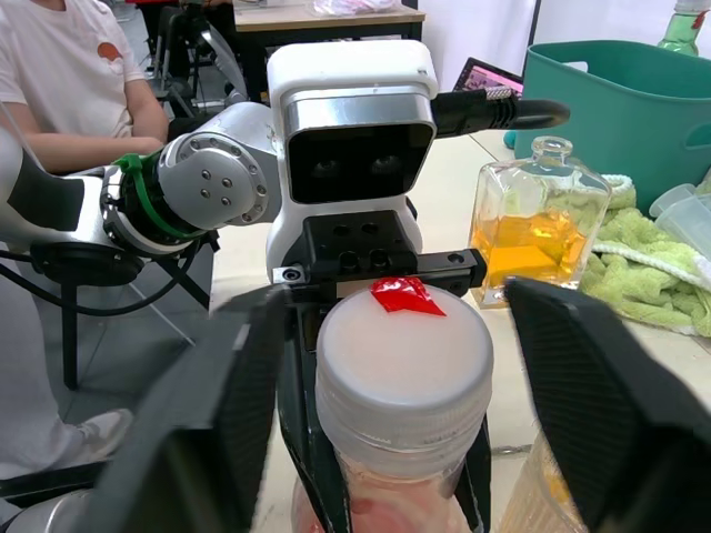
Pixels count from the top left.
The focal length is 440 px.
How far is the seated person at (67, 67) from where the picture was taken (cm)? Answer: Its depth is about 93.7cm.
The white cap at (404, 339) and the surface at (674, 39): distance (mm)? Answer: ~749mm
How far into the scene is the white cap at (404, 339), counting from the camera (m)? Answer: About 0.097m from the camera.
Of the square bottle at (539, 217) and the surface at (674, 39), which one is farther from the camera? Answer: The more distant is the surface at (674, 39).
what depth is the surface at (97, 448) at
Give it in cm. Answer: That's 96.9cm.
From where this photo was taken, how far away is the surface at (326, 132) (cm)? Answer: 11.4cm from the camera.
